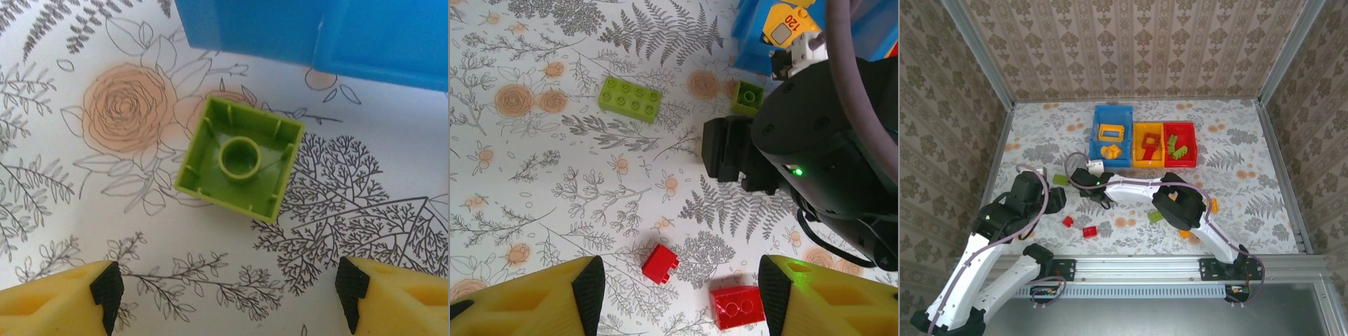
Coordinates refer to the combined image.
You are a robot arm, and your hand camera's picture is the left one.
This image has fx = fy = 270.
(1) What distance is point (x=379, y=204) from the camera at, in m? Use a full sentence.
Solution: Point (x=379, y=204) has a depth from the camera of 0.10 m.
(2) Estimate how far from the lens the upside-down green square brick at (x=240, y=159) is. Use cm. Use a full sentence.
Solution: Measured from the camera, the upside-down green square brick at (x=240, y=159) is 10 cm away.
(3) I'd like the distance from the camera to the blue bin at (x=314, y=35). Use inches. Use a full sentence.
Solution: Looking through the camera, the blue bin at (x=314, y=35) is about 3 in away.
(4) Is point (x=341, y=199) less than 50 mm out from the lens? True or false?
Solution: False
